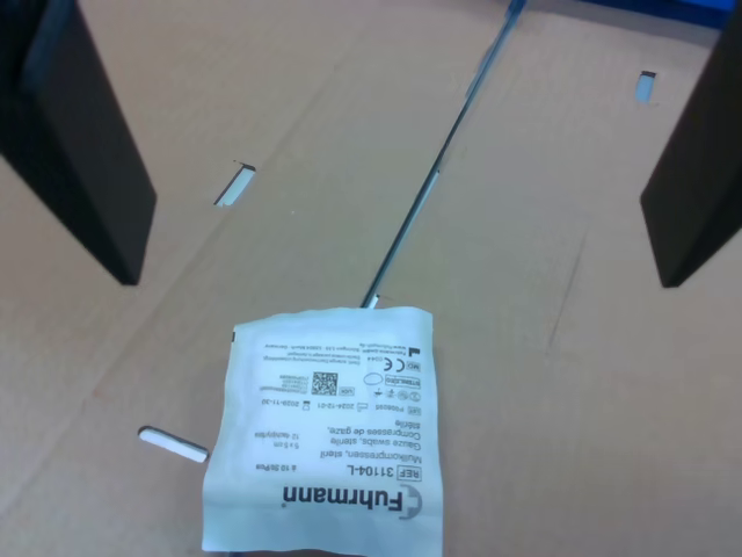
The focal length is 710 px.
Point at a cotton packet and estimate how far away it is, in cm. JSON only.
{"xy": [324, 460], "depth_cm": 22.0}
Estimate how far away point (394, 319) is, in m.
0.252
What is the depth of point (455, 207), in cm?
32.9
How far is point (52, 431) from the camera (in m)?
0.254
